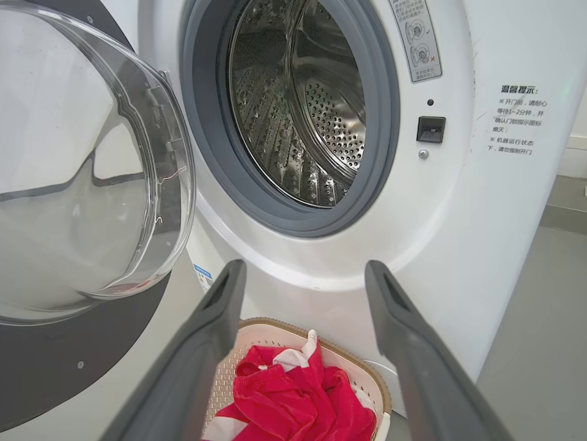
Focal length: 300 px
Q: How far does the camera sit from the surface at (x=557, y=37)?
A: 17.8cm
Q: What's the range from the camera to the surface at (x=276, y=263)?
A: 50.8cm
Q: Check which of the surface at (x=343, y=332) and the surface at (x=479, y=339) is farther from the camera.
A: the surface at (x=343, y=332)
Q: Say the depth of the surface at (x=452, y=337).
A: 33.0cm
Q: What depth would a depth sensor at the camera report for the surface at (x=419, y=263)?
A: 31.4cm
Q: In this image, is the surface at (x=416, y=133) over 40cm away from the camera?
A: no
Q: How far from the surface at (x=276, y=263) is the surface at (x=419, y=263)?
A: 25.3cm
